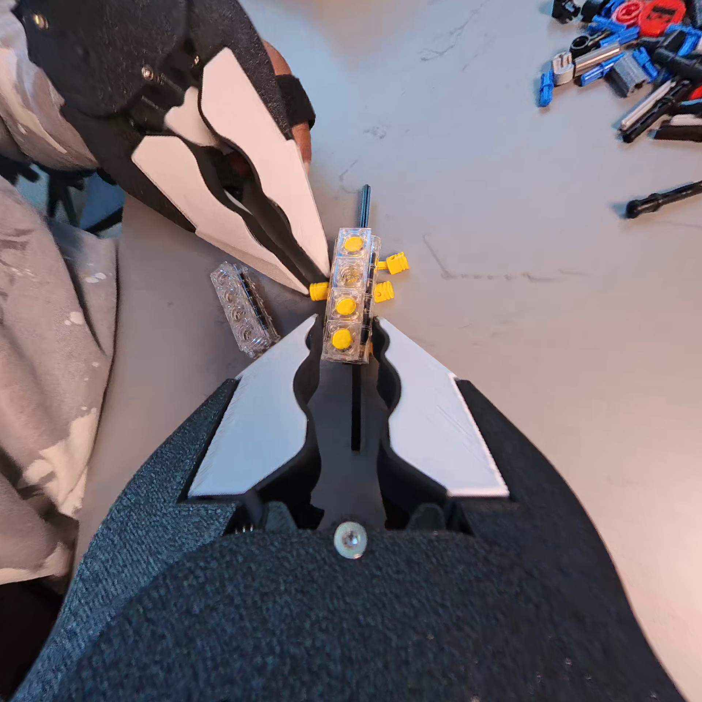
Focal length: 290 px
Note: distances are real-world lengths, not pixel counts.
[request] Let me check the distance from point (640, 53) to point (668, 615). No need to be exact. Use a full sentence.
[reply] The real-world distance between point (640, 53) and point (668, 615) is approximately 22 cm.
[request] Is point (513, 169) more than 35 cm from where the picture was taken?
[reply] no
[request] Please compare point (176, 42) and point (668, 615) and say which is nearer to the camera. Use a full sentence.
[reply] Depth-wise, of point (176, 42) and point (668, 615), the nearer is point (668, 615).
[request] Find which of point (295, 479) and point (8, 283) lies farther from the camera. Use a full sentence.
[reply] Checking point (295, 479) against point (8, 283), the farther from the camera turns out to be point (8, 283).
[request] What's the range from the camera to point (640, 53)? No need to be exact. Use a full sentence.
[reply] From where the picture was taken, point (640, 53) is about 13 cm away.
